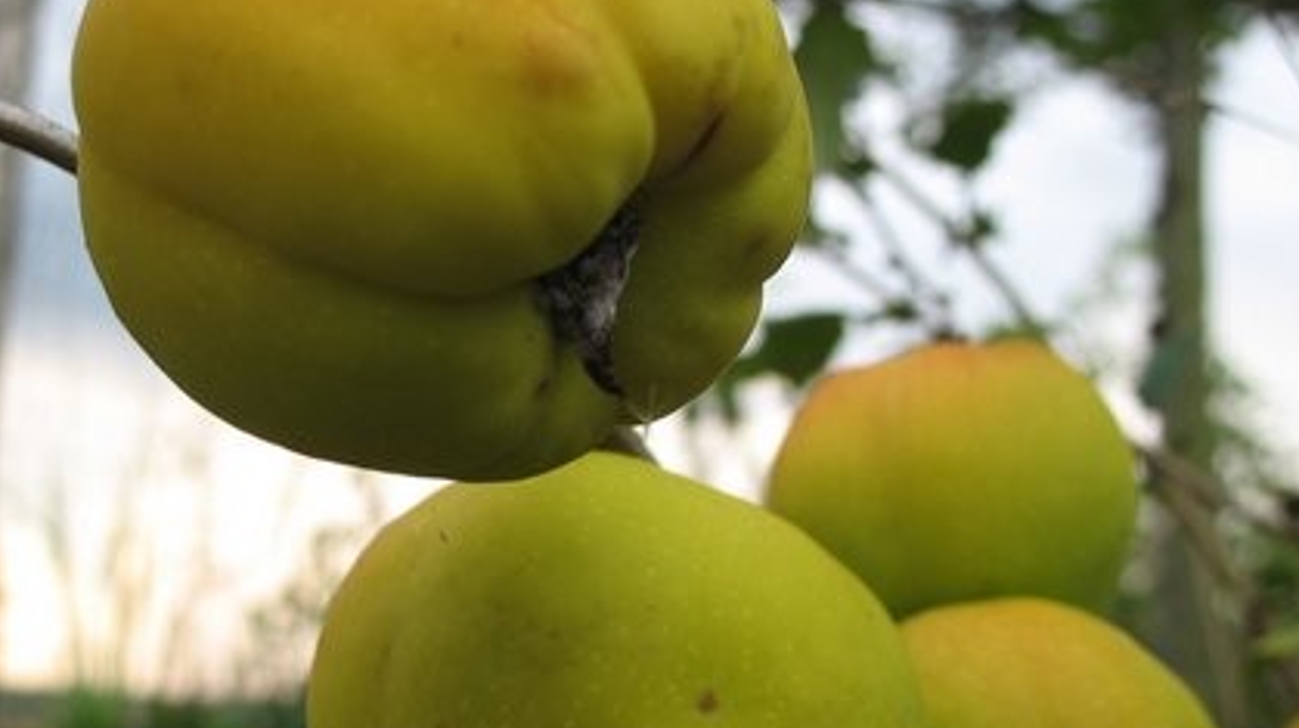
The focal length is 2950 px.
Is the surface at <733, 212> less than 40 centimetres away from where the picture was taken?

yes

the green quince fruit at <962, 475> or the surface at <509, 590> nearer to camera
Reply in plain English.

The surface at <509, 590>, I think.

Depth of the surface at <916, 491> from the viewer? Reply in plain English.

I'd estimate 33 centimetres.

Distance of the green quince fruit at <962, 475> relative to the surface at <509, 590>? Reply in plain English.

Around 8 centimetres.

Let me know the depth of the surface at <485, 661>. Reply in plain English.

27 centimetres from the camera.

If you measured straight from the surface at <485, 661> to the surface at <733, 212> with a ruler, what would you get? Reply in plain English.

Looks like 5 centimetres.

